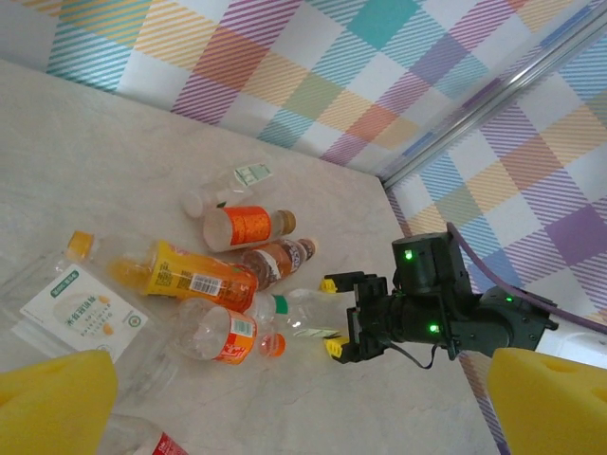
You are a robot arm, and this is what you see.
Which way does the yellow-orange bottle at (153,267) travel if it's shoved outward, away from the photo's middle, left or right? left
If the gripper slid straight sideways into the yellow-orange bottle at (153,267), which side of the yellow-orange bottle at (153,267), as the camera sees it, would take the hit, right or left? right
